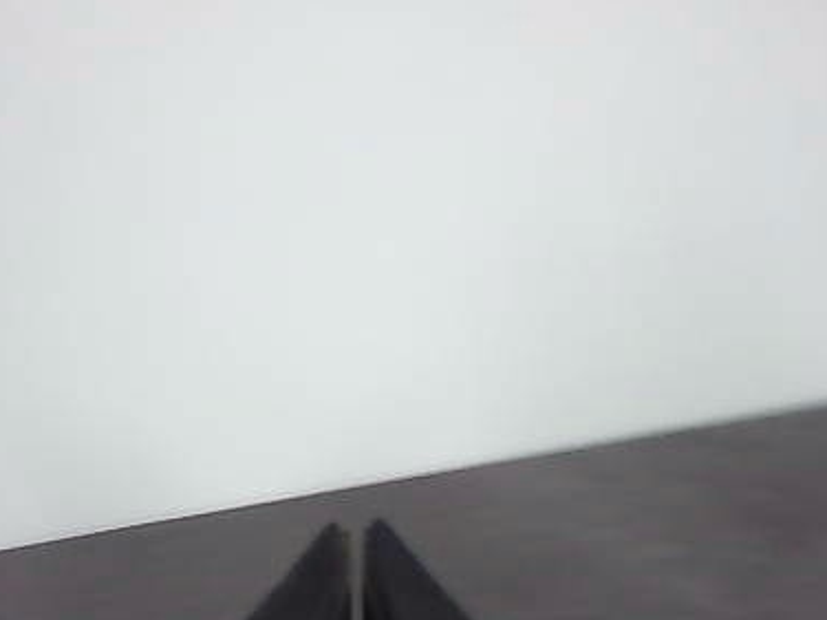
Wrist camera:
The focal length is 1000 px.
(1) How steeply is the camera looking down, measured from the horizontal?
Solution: approx. 19 deg
